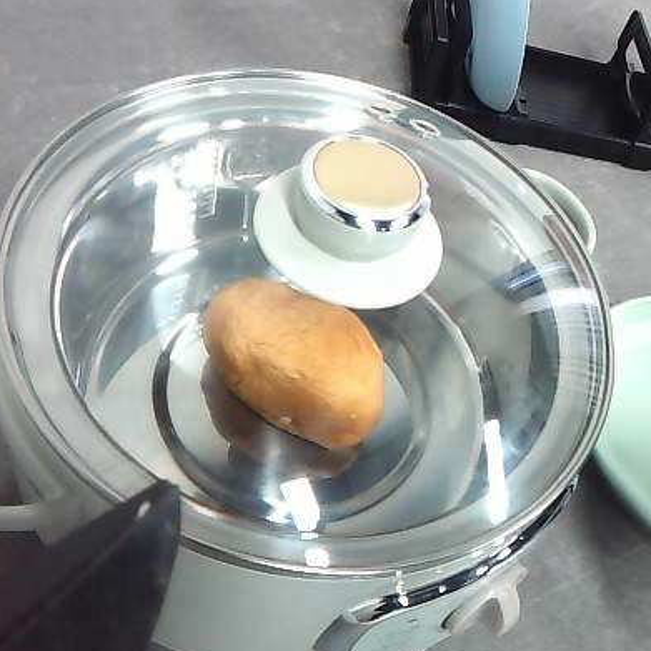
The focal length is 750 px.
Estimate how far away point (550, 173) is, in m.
0.618
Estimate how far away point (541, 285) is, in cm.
36.5
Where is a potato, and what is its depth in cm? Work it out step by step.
Position in the image: (295, 355)
Endpoints: (205, 322), (384, 399)
Size in the image = sqrt((384 - 205)^2 + (399 - 322)^2) = 195 px
Real size ≈ 8.8 cm
Depth = focal length * real size / size in the image = 750 * 8.8 / 195 = 33.8 cm
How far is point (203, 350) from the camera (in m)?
0.376
